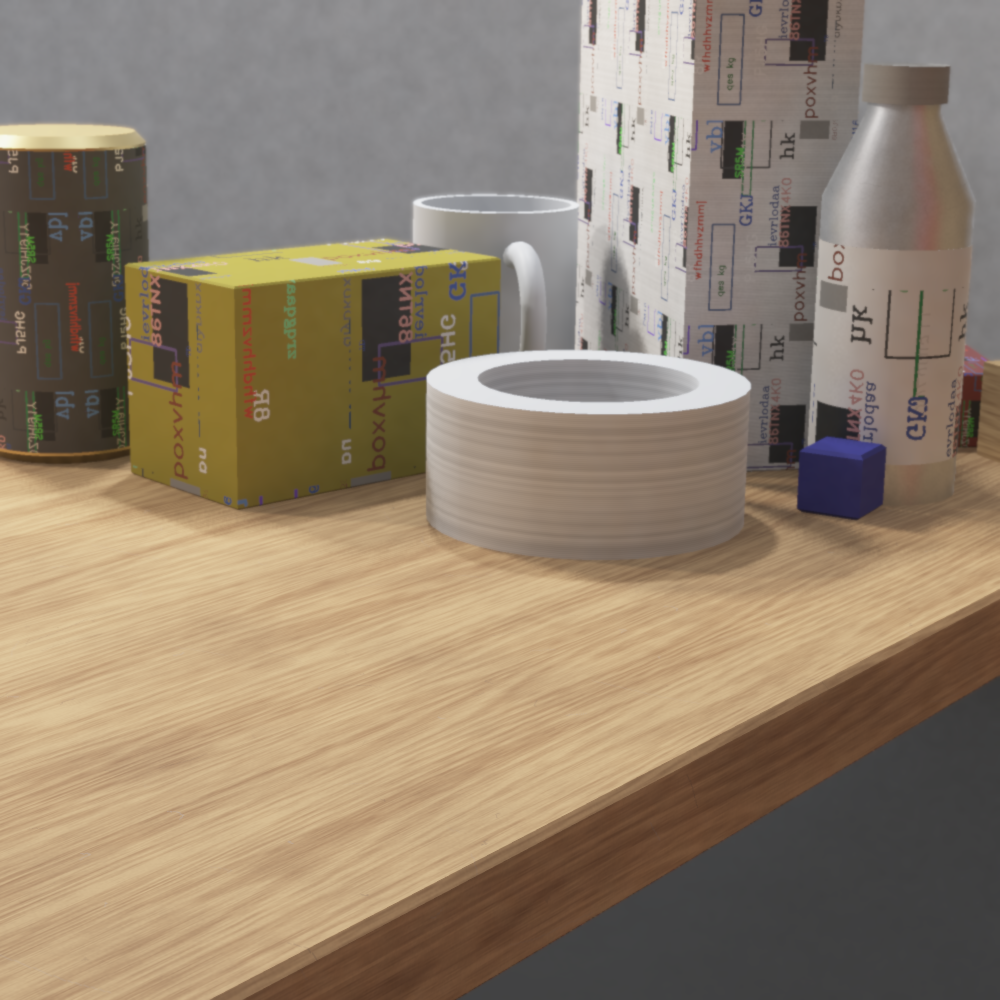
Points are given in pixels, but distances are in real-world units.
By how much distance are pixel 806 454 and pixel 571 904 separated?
0.935ft

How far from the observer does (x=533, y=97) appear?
14.382 ft

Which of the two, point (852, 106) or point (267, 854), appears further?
point (852, 106)

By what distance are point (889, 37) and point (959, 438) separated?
353.1 centimetres

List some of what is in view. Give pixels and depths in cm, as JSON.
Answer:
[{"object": "block", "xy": [841, 478], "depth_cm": 70.2}, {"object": "can", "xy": [67, 288], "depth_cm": 74.5}]

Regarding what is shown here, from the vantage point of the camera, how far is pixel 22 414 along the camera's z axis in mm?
757

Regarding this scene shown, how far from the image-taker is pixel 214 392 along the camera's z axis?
0.70m

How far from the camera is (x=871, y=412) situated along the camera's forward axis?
2.355ft

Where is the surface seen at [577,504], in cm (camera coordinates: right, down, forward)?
(2.5, 0.1, 64.7)

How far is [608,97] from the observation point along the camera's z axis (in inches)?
33.15

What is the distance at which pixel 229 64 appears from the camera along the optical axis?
454.1 cm

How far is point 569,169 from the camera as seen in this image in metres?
4.40

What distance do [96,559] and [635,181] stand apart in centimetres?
28.5

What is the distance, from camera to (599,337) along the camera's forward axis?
87.1 cm

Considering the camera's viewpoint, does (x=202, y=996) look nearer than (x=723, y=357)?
Yes

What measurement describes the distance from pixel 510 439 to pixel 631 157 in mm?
207

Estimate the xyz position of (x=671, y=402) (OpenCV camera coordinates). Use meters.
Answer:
(0.056, -0.032, 0.658)

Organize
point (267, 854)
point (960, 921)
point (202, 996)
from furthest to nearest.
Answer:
1. point (960, 921)
2. point (267, 854)
3. point (202, 996)
